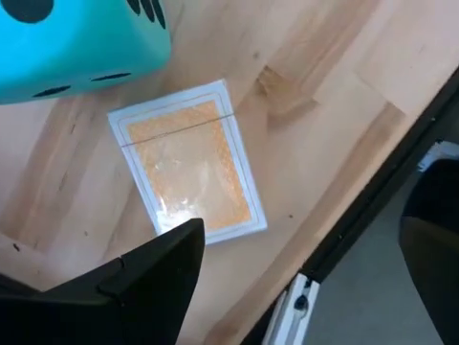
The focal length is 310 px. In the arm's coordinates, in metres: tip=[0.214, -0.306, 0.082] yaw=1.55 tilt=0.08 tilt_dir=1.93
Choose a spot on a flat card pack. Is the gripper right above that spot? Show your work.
Flat card pack: at (187, 160)
Spot straight below the gripper: (282, 160)
Error right in the image ~ -0.055 m
Error up in the image ~ 0.006 m
Image right, in the arm's axes = (cos(yaw), sin(yaw)) = (cos(1.55), sin(1.55)) = (0.021, 1.000)
Image up, in the arm's axes = (-sin(yaw), cos(yaw)) = (-1.000, 0.021)
Move = error right * image right + error up * image up = -0.055 * (0.021, 1.000) + 0.006 * (-1.000, 0.021) = (-0.007, -0.055) m
Goal = tip + move = (0.214, -0.306) + (-0.007, -0.055) = (0.207, -0.361) m
Distance to move = sqrt((-0.007)**2 + (-0.055)**2) = 0.055 m
Lined up (within 0.02 m)? 0.055 >= 0.02, so no
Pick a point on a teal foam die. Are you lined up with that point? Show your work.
Teal foam die: at (59, 43)
Spot straight below the gripper: (282, 160)
Error right in the image ~ -0.079 m
Error up in the image ~ 0.062 m
Image right, in the arm's axes = (cos(yaw), sin(yaw)) = (cos(1.55), sin(1.55)) = (0.021, 1.000)
Image up, in the arm's axes = (-sin(yaw), cos(yaw)) = (-1.000, 0.021)
Move = error right * image right + error up * image up = -0.079 * (0.021, 1.000) + 0.062 * (-1.000, 0.021) = (-0.064, -0.078) m
Goal = tip + move = (0.214, -0.306) + (-0.064, -0.078) = (0.150, -0.384) m
Distance to move = sqrt((-0.064)**2 + (-0.078)**2) = 0.101 m
Lined up (within 0.02 m)? 0.101 >= 0.02, so no
